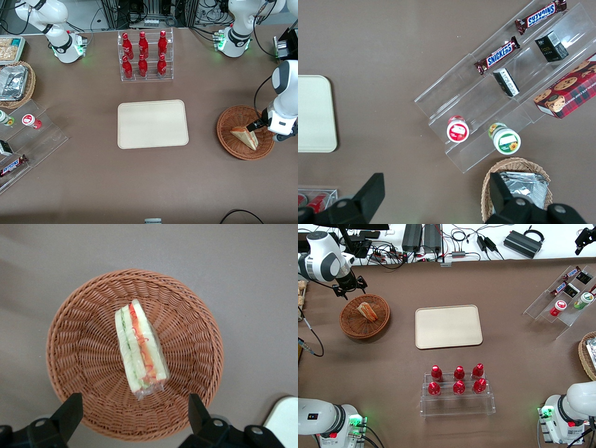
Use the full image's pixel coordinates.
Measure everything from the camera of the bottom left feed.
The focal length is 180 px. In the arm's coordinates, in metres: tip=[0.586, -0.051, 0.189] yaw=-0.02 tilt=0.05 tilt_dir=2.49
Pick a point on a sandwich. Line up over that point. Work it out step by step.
Sandwich: pixel (139, 346)
Where the gripper would land: (141, 375)
Gap right in the picture ≈ -0.005 m
Gap up in the picture ≈ 0.031 m
Picture right, in the arm's axes = (cos(yaw), sin(yaw)) = (cos(-0.02), sin(-0.02)) = (1.000, -0.020)
Picture up, in the arm's axes = (-sin(yaw), cos(yaw)) = (0.020, 1.000)
Move = gap right × picture right + gap up × picture up = -0.005 × (1.000, -0.020) + 0.031 × (0.020, 1.000) = (-0.004, 0.031) m
Target = tip + move = (0.586, -0.051) + (-0.004, 0.031) = (0.582, -0.020) m
Distance to move = √((-0.004)² + 0.031²) = 0.031 m
Lined up to begin with (within 0.02 m)? 0.031 ≥ 0.02, so no
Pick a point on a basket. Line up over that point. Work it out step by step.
Basket: pixel (74, 363)
Where the gripper would land: (141, 375)
Gap right in the picture ≈ -0.137 m
Gap up in the picture ≈ -0.018 m (measured in the arm's xy plane; from this camera angle, the point appears above the landing spot)
Picture right, in the arm's axes = (cos(yaw), sin(yaw)) = (cos(-0.02), sin(-0.02)) = (1.000, -0.020)
Picture up, in the arm's axes = (-sin(yaw), cos(yaw)) = (0.020, 1.000)
Move = gap right × picture right + gap up × picture up = -0.137 × (1.000, -0.020) + (-0.018) × (0.020, 1.000) = (-0.137, -0.015) m
Target = tip + move = (0.586, -0.051) + (-0.137, -0.015) = (0.449, -0.066) m
Distance to move = √((-0.137)² + (-0.015)²) = 0.138 m
Lined up to begin with (within 0.02 m)? 0.138 ≥ 0.02, so no
